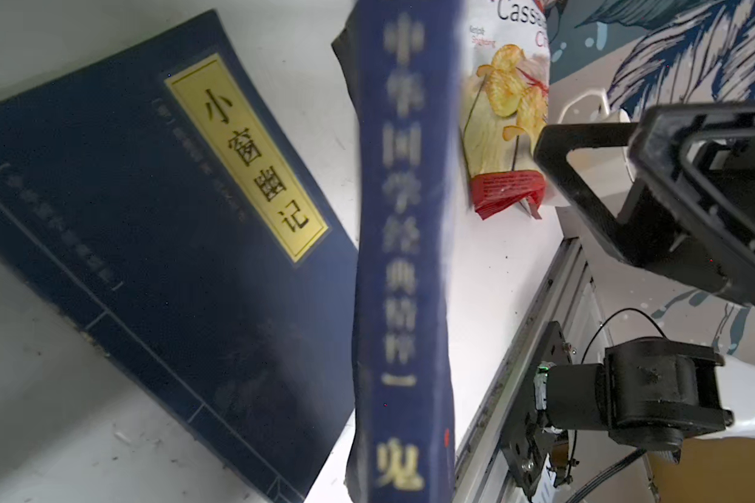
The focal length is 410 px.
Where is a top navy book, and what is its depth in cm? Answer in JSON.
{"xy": [131, 182], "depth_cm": 15.9}
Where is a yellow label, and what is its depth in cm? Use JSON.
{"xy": [207, 93], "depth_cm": 18.4}
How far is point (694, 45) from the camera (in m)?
0.472
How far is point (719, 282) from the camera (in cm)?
16.6
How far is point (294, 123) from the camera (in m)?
0.239
